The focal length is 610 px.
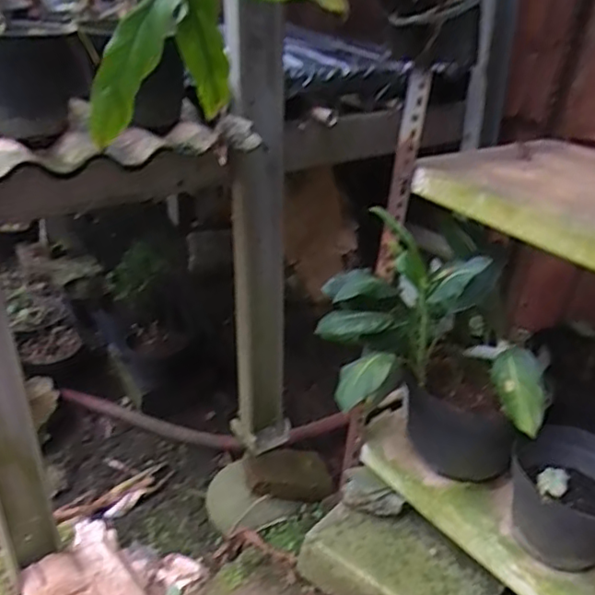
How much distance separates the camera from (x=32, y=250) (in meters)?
1.85

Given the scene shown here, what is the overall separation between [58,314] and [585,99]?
1.15 m

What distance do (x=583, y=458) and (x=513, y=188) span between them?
0.41m

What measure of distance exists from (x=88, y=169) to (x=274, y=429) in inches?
25.39

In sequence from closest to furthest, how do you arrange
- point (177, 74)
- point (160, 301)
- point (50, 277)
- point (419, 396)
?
1. point (177, 74)
2. point (419, 396)
3. point (160, 301)
4. point (50, 277)

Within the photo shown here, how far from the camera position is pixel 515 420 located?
30.54 inches

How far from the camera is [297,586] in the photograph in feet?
3.00

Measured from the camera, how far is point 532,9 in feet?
3.63

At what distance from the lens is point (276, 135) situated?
91.2cm

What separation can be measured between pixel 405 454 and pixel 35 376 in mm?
824

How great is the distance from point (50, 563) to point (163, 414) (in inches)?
18.37

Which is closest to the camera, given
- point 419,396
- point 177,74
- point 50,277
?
point 177,74

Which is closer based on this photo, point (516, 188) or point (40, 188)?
point (40, 188)

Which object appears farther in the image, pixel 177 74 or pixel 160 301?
pixel 160 301

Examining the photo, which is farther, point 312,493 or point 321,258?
point 321,258

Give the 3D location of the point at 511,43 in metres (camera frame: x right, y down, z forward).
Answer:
(0.393, -0.465, 1.121)

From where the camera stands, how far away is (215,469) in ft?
3.99

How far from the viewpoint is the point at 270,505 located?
1054 millimetres

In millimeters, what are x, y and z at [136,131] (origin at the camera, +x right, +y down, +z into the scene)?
(-200, -207, 762)

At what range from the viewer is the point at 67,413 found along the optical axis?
127.8 centimetres

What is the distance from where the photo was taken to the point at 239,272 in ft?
3.32

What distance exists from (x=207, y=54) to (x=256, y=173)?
1.152ft

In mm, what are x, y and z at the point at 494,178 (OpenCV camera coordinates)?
(253, -154, 787)
